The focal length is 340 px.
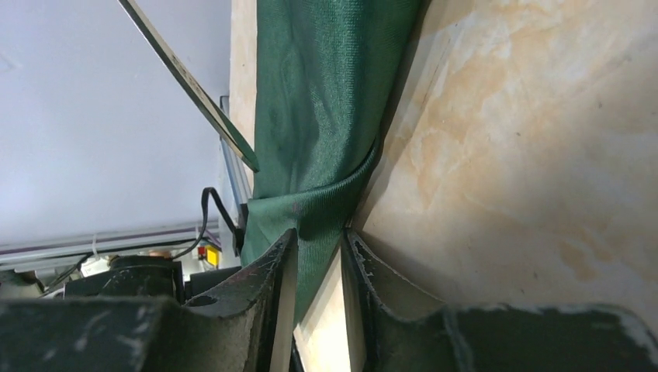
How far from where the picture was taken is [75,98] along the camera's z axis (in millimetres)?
444

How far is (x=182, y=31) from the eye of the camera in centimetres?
43.2

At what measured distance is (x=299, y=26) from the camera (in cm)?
13.3

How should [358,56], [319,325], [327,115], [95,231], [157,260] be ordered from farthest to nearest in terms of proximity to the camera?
[95,231] > [157,260] > [319,325] > [327,115] > [358,56]

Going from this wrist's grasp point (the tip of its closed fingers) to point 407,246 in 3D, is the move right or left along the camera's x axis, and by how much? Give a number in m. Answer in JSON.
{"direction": "right", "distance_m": 0.030}

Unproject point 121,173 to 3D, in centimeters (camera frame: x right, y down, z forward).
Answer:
(-34.0, -2.5, 54.4)

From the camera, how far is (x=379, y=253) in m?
0.130

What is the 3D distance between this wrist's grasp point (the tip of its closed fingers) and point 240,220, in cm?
25.4

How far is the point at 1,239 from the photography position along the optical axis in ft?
1.786

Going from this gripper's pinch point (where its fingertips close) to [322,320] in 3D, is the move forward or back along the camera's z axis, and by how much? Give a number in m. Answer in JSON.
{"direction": "forward", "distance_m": 0.047}

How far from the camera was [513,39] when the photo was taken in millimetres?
70

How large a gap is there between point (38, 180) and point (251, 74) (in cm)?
42.9

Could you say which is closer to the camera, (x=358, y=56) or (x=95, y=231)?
(x=358, y=56)

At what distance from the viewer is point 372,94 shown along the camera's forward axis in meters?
0.103

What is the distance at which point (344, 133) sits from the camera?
0.112 m

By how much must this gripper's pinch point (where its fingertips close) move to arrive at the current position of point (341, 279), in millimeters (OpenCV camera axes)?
(10, 25, 17)

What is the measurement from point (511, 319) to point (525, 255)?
0.047 meters

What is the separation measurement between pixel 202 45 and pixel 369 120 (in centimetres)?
42.6

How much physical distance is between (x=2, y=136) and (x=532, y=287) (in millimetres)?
616

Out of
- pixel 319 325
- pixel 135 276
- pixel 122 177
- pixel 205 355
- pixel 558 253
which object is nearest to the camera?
pixel 205 355

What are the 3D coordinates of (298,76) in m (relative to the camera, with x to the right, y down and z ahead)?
(-0.013, -0.048, 0.144)

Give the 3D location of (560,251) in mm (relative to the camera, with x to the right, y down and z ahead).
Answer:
(46, 12, 65)

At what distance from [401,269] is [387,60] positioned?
2.71 inches

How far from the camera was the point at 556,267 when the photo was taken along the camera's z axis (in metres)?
0.066

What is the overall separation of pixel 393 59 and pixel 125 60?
458mm

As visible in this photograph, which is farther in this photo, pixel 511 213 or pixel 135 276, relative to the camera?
pixel 135 276

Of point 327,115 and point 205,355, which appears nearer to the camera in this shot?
point 205,355
